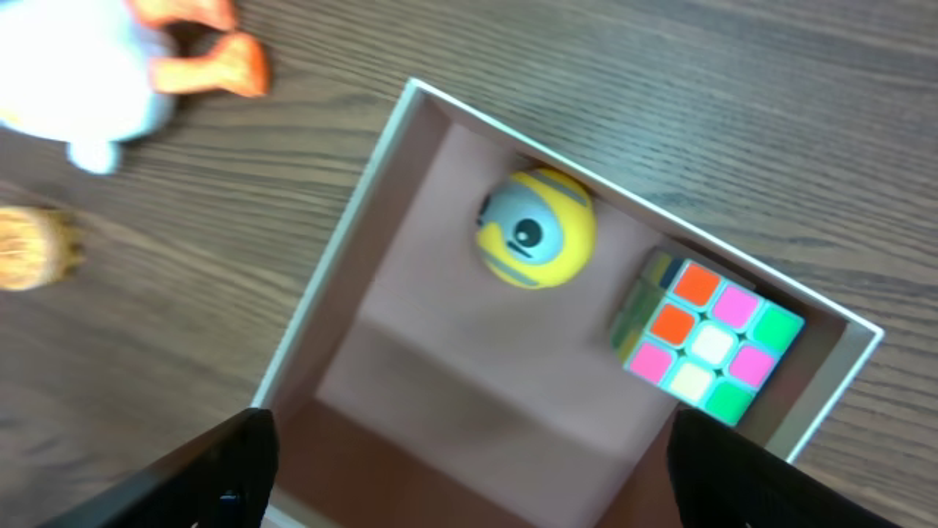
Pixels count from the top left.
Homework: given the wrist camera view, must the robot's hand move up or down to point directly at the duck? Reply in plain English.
Up, toward the duck.

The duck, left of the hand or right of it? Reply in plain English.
Left!

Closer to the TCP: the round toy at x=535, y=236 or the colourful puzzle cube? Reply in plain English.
the round toy

